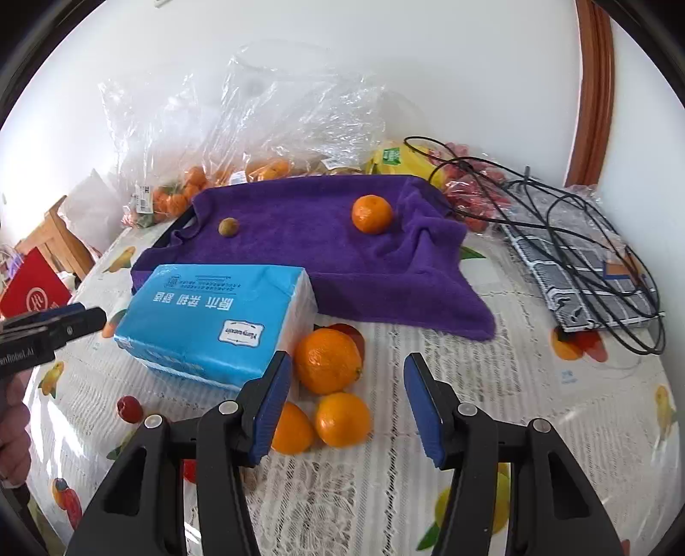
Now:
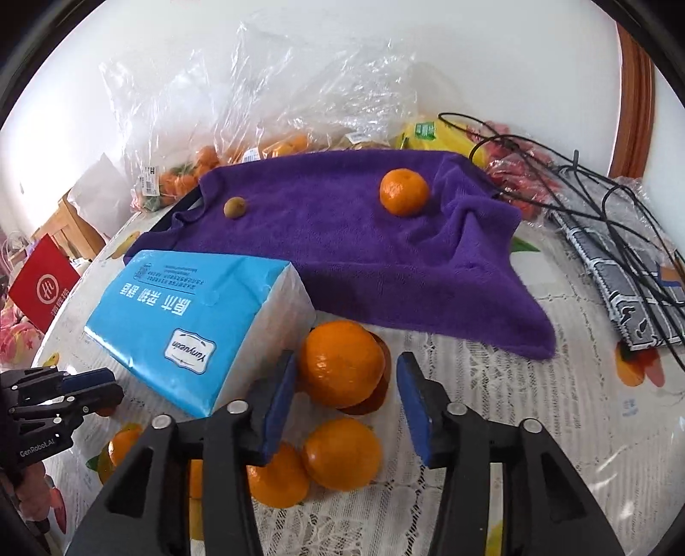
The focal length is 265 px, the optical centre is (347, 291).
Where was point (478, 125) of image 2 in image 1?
[439, 148]
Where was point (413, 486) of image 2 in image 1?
[389, 434]
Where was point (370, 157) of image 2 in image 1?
[343, 182]
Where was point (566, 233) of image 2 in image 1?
[511, 241]
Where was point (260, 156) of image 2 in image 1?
[247, 179]
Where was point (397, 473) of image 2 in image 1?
[375, 424]
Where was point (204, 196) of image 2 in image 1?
[197, 215]
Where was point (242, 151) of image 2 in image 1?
[229, 173]
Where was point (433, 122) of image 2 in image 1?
[398, 147]
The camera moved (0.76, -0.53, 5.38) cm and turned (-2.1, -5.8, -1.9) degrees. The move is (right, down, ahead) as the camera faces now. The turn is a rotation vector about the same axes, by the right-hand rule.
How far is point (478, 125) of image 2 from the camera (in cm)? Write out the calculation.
In image 1: (439, 148)
Lens distortion: too large to triangulate
Depth by eye ~ 29.6 cm
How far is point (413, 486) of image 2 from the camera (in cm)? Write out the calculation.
In image 1: (389, 434)
Lens distortion: too large to triangulate
Depth by eye ~ 9.8 cm
